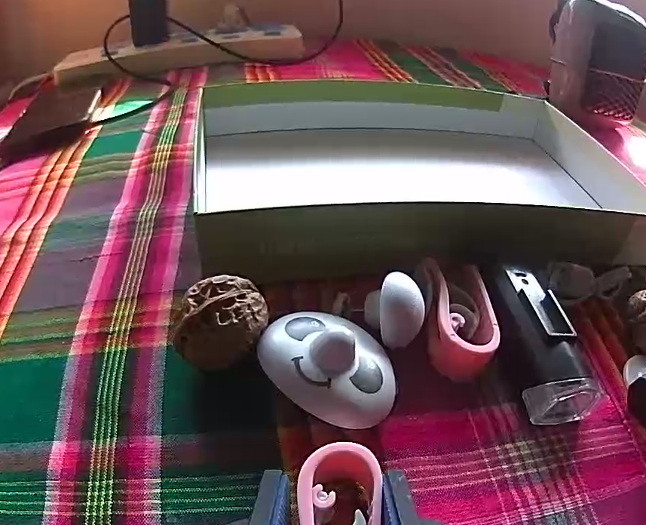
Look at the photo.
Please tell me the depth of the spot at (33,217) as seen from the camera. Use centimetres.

Roughly 22.5 cm.

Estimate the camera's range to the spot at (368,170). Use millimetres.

It's 260 mm away.

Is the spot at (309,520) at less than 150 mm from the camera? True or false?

true

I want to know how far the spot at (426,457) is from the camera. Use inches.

Depth: 5.1 in.

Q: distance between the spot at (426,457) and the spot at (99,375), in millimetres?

It comes to 114 mm.

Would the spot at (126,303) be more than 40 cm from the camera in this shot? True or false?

false

